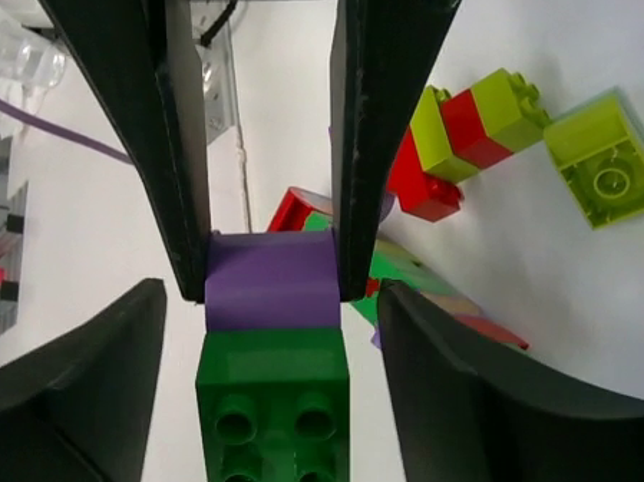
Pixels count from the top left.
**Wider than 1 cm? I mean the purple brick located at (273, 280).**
Yes

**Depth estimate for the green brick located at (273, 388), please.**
Roughly 11.4 cm

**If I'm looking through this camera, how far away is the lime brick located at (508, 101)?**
Roughly 27.6 cm

